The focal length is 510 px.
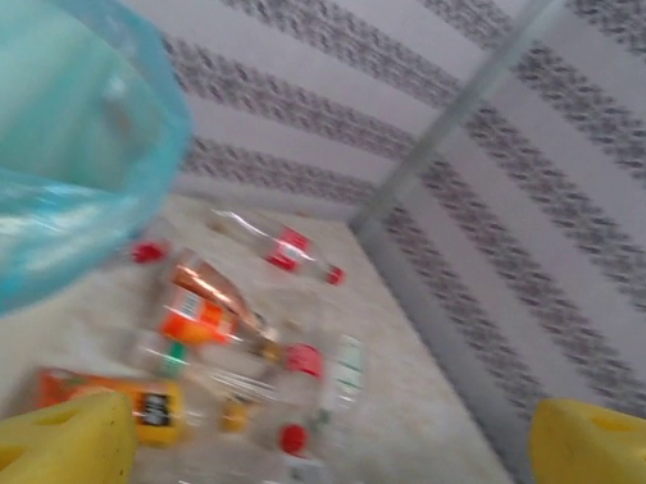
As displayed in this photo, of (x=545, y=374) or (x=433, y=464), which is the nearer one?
(x=433, y=464)

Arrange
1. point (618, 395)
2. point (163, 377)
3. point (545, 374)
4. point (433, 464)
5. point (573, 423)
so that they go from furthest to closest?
point (545, 374) → point (618, 395) → point (433, 464) → point (163, 377) → point (573, 423)

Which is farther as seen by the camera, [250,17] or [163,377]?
[250,17]

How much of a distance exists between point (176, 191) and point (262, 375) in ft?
1.23

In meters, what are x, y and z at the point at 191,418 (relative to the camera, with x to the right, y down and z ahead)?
(-0.126, 0.169, 0.485)

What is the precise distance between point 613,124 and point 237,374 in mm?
688

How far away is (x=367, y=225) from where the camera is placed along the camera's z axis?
112.7cm

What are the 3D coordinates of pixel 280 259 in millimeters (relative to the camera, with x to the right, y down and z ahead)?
(-68, 27, 808)

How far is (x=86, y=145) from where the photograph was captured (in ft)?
1.25

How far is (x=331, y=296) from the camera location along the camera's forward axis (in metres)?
0.86

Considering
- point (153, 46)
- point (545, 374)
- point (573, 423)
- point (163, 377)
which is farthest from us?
point (545, 374)

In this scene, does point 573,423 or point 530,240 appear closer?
point 573,423

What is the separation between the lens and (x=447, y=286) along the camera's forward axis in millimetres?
985

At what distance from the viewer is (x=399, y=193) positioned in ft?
3.53

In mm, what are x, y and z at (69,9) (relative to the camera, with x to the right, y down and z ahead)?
(-188, -173, 372)

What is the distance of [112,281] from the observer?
0.61m

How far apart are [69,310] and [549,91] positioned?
0.81 meters

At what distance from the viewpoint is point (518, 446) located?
862mm

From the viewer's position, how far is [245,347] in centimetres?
61.2

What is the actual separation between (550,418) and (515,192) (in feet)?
2.88

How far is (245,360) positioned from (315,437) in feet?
0.41

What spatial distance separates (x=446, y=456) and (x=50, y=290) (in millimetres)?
650

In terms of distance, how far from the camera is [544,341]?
846mm
